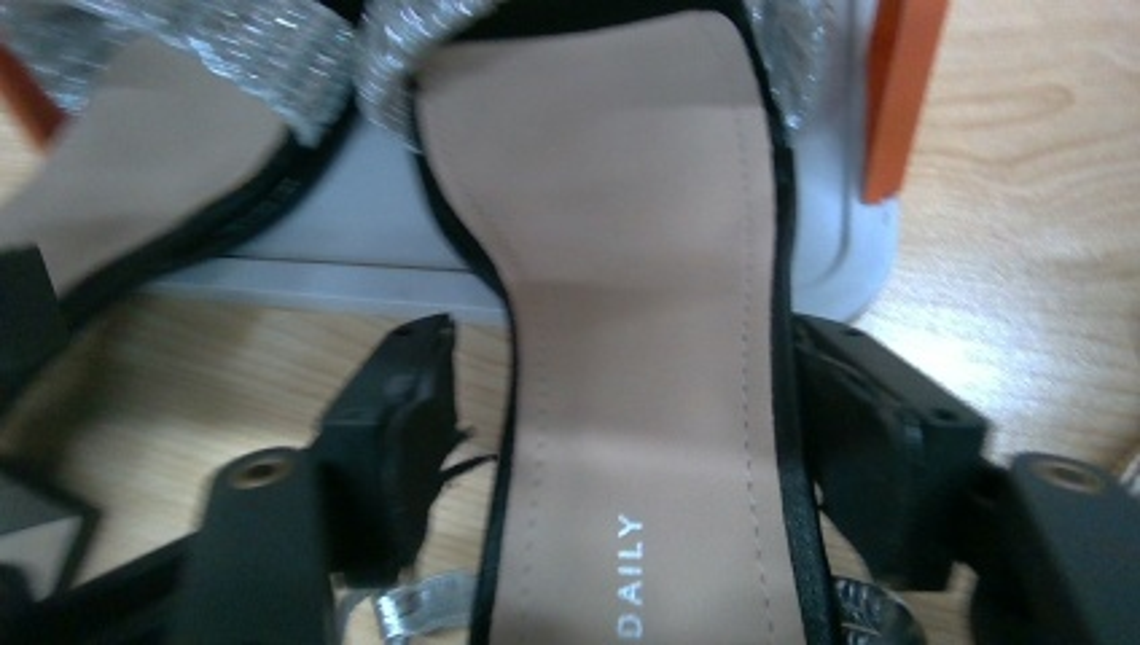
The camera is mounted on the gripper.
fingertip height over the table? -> The drop is 28 millimetres.
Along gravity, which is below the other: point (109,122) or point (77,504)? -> It's point (77,504).
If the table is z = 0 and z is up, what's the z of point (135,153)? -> Its height is 26 millimetres.
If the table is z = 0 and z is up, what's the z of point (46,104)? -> It's 32 millimetres up.
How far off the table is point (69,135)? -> It's 30 millimetres up.
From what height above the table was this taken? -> It's 137 millimetres up.
